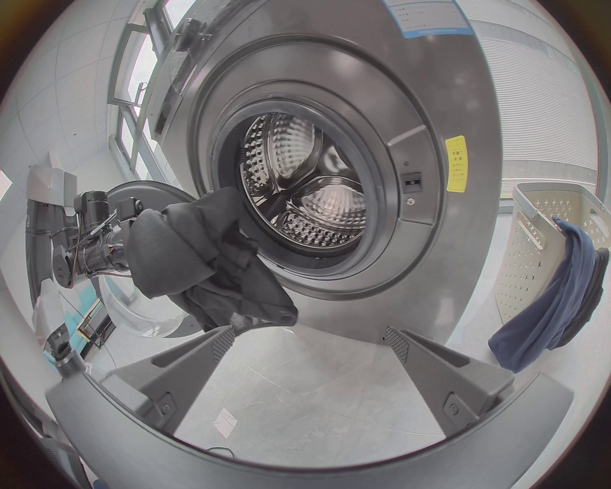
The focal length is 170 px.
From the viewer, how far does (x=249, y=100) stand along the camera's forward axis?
16.3 cm

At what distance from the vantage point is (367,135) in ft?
0.471

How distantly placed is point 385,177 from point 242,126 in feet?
0.722

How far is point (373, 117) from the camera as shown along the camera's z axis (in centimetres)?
12.9

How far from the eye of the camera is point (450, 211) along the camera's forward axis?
0.455 feet

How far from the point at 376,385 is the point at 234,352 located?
0.554m

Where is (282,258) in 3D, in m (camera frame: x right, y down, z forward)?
(-0.054, 0.032, 0.376)

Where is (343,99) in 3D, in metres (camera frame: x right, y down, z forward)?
(0.038, -0.144, 0.129)

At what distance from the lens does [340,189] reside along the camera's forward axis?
0.496 meters

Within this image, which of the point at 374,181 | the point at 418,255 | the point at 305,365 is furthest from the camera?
the point at 305,365

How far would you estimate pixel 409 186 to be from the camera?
154 mm

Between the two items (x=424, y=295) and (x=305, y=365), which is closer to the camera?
(x=424, y=295)

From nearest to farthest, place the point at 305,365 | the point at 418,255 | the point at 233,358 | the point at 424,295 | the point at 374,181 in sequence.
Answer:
the point at 374,181
the point at 418,255
the point at 424,295
the point at 305,365
the point at 233,358

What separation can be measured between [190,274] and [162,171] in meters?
2.700

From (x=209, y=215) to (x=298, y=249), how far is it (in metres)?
0.244

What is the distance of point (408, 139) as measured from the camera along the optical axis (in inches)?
4.94

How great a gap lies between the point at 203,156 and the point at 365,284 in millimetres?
393

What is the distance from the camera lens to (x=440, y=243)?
6.53 inches

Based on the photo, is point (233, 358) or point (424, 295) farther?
point (233, 358)

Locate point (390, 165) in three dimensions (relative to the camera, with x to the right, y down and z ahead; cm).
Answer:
(8.9, -8.3, 15.2)

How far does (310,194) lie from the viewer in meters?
0.565

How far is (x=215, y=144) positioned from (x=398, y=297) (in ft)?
1.341

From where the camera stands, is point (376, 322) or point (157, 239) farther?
point (376, 322)
